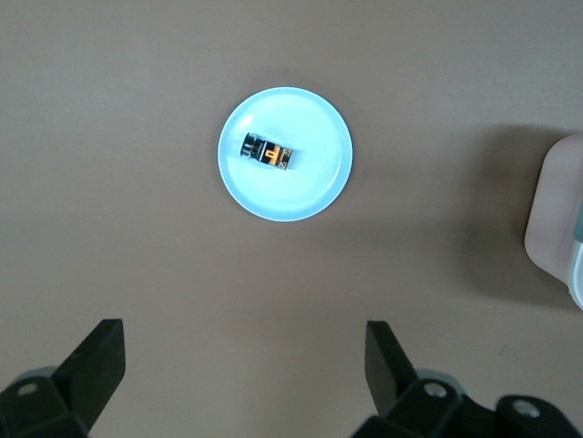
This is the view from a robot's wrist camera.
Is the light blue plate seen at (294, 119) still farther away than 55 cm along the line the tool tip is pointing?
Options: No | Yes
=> No
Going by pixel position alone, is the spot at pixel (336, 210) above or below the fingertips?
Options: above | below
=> above
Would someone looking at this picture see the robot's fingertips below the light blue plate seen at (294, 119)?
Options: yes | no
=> yes
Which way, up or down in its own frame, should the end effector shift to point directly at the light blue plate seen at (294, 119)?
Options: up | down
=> up
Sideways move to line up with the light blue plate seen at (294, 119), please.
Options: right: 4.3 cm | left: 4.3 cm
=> right: 4.3 cm
